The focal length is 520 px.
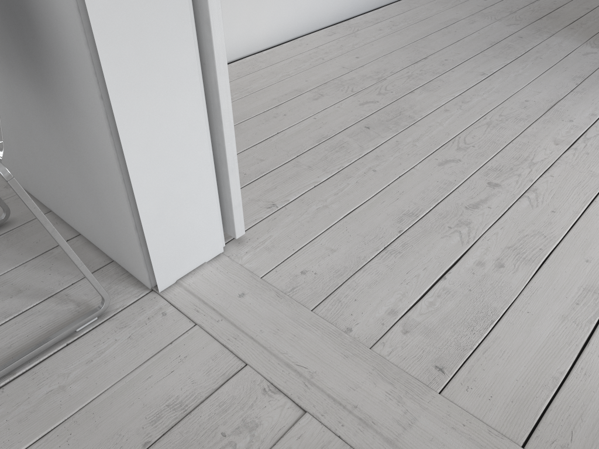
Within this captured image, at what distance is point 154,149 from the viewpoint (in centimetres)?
111

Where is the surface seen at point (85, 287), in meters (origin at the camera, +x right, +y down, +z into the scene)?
(-0.54, 0.16, 1.32)

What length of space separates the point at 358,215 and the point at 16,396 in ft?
3.18

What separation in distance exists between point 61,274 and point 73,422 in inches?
18.3

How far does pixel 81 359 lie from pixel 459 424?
0.80m

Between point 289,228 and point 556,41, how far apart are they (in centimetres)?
208

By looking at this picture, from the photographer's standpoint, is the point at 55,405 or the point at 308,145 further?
the point at 308,145

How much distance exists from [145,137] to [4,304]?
59 centimetres

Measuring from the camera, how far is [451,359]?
1115mm

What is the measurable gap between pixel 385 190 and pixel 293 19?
1.62 metres

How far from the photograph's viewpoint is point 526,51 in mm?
2624

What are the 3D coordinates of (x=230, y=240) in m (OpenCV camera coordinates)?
(-0.19, 0.05, 1.46)

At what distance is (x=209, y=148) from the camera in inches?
48.2

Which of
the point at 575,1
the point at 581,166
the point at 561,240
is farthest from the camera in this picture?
the point at 575,1

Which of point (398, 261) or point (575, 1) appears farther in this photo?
point (575, 1)

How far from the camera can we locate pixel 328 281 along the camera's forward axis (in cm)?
132

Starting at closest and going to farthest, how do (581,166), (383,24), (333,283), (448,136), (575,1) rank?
1. (333,283)
2. (581,166)
3. (448,136)
4. (383,24)
5. (575,1)

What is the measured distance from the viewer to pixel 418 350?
44.8 inches

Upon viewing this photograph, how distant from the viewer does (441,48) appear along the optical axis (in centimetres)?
268

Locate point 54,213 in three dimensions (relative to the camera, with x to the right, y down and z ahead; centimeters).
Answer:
(-74, -3, 158)

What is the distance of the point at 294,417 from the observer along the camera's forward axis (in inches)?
40.0

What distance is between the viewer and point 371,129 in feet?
6.47

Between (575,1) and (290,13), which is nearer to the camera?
(290,13)
